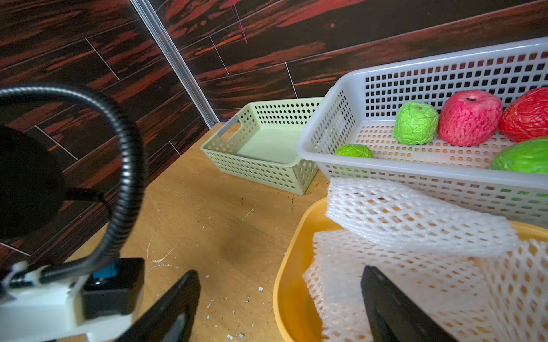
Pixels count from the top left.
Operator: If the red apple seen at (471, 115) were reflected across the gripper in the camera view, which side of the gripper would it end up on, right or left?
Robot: left
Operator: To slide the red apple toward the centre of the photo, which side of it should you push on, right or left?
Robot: right
